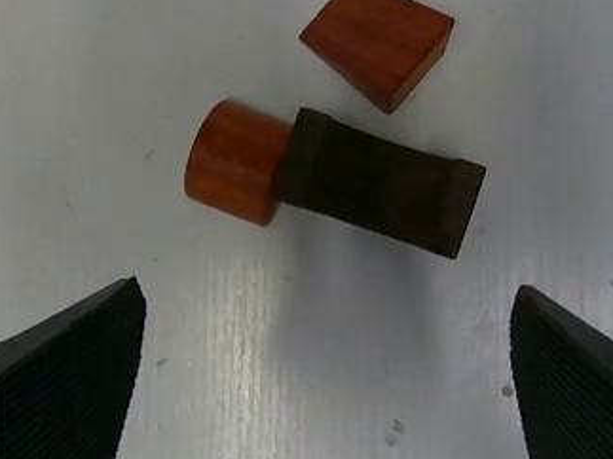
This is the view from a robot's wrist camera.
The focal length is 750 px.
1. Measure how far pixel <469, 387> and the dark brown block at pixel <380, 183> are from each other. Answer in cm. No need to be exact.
8 cm.
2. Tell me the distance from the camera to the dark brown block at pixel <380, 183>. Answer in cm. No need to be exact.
23 cm.
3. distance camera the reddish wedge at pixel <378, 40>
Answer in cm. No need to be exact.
23 cm.
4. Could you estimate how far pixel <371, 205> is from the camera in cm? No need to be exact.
23 cm.
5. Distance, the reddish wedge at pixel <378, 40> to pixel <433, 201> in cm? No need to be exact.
5 cm.
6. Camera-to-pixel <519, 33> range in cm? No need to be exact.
25 cm.
